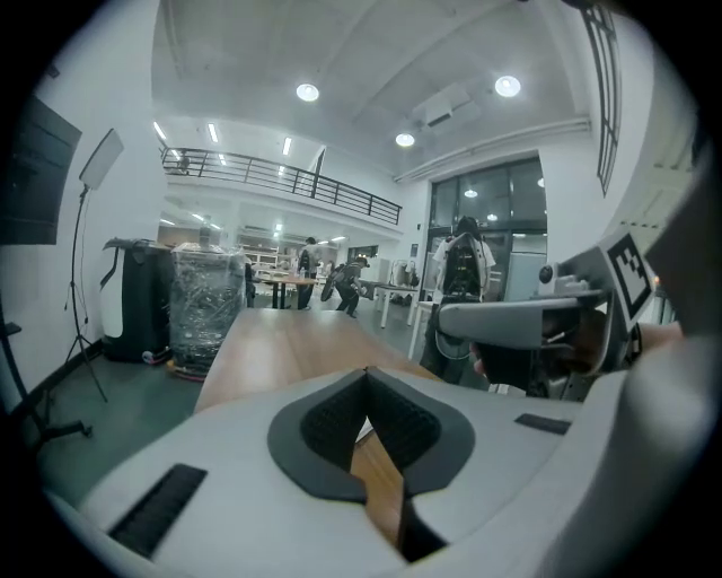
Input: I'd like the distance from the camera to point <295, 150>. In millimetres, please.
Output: Close to 4919 millimetres.
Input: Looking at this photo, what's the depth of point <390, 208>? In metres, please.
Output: Estimated at 6.082 metres.
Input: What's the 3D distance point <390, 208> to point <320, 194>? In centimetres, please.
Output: Close to 279.3 centimetres.
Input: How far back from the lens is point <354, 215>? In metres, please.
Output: The depth is 4.987 metres.
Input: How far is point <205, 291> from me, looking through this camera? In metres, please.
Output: About 0.917 metres.
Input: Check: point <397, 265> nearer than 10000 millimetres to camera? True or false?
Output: True.
